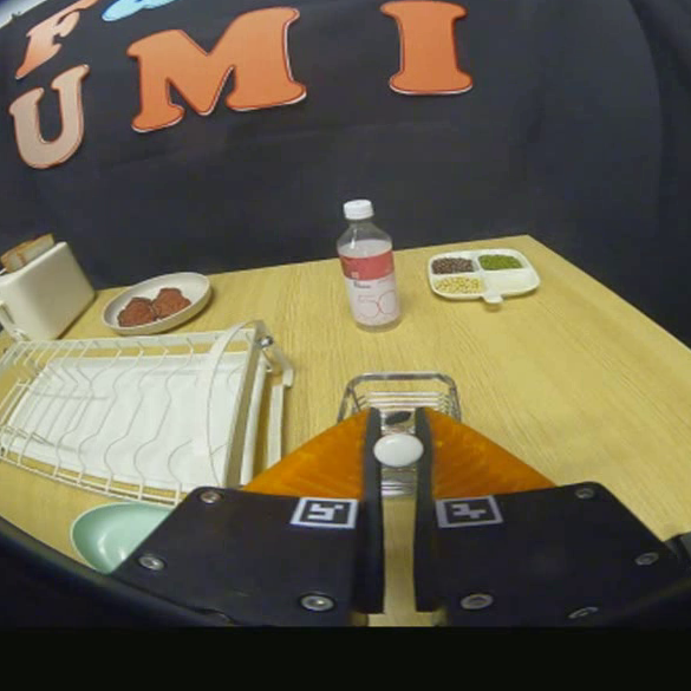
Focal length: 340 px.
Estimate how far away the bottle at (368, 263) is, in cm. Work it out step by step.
Real span ~ 14.8 cm
Opposite edges: (354, 199), (383, 328)
Apparent span = sqrt((383 - 354)**2 + (328 - 199)**2) = 132 px
Distance = focal length * real span / apparent span = 340 * 14.8 / 132 = 38.1 cm
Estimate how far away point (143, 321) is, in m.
0.370
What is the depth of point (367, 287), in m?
0.361
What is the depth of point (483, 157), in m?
0.534
